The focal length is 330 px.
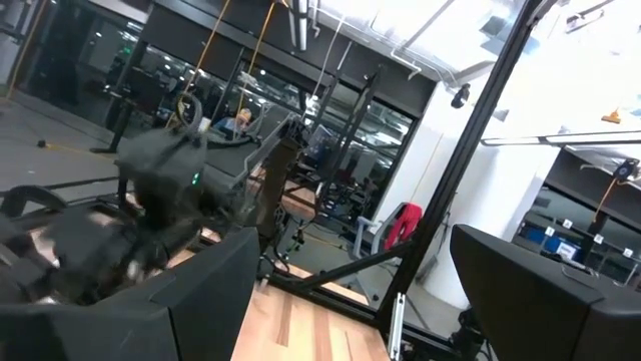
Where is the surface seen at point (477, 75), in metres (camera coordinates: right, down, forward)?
(2.045, -1.440, 4.302)

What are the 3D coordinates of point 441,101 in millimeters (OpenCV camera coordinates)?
(1746, -1220, 4819)

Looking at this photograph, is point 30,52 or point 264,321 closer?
point 264,321

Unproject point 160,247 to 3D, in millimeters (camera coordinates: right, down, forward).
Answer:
(-146, 56, 288)

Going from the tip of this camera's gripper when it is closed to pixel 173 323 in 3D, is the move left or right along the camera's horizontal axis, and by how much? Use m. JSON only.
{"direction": "left", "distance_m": 0.038}

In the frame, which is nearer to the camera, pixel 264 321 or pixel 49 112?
pixel 264 321

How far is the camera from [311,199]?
7.822 feet

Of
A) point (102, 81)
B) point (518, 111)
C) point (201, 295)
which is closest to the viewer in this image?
point (201, 295)

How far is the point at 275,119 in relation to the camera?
1.672ft

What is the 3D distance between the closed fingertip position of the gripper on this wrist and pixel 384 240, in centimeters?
334.0

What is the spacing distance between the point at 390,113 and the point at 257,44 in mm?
2107

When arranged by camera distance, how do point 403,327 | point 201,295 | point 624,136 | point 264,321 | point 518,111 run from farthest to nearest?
point 518,111 > point 624,136 > point 403,327 > point 264,321 > point 201,295

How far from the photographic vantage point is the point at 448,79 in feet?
15.491

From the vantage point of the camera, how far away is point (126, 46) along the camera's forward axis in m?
4.230

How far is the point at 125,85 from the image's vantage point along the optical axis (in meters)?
3.924

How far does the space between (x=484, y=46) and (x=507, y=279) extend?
443.3 centimetres

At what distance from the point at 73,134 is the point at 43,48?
1.175 metres

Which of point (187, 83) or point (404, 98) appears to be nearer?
point (187, 83)

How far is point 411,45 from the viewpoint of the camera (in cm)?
440.5

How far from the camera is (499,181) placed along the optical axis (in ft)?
14.077

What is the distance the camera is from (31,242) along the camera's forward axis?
0.257 m

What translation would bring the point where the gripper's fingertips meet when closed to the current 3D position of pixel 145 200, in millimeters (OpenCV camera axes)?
(-168, -5, 176)

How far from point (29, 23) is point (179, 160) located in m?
5.158

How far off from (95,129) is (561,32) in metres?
5.325

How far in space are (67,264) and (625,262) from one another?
6.174m

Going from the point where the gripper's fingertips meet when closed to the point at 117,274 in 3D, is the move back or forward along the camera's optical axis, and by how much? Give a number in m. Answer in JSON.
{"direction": "forward", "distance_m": 0.130}

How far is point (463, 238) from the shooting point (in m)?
0.098
